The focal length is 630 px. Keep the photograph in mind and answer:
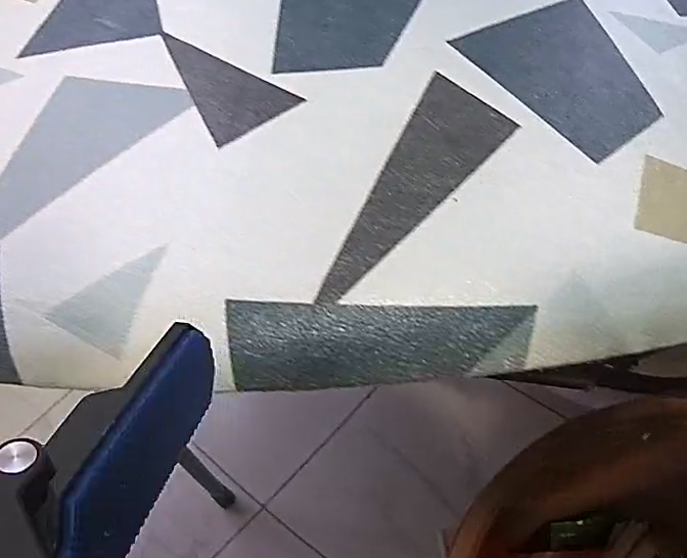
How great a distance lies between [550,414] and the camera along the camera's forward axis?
28.28 inches

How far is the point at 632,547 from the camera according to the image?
467 millimetres

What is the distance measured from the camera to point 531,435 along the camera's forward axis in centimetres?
70.6

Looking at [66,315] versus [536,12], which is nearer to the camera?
[66,315]

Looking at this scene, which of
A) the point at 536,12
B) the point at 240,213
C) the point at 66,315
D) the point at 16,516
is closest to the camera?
the point at 16,516

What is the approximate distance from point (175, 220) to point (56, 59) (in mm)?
188

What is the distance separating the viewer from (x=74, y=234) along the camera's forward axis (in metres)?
0.278

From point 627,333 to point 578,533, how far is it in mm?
325

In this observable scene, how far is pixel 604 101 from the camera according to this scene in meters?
0.302

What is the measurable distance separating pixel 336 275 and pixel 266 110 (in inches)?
4.51

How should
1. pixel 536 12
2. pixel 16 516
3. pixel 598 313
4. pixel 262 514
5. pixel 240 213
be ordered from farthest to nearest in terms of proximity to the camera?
pixel 262 514
pixel 536 12
pixel 240 213
pixel 598 313
pixel 16 516

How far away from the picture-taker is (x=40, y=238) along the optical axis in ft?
0.913

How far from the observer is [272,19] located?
37.8cm

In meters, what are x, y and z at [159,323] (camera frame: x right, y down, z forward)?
(-0.074, 0.020, 0.247)

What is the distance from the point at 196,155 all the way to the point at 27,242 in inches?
3.81

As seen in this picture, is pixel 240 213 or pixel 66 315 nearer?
pixel 66 315

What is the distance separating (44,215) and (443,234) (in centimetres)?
19.3

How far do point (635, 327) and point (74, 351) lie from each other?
0.226 metres

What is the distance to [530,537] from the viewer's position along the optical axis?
0.483 m

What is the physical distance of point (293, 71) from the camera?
33.9 centimetres

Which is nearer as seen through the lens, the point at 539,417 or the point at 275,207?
the point at 275,207

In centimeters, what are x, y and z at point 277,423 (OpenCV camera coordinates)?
(-8.4, 17.7, 75.5)

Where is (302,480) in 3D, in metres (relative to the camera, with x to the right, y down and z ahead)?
(-0.054, 0.235, 0.707)
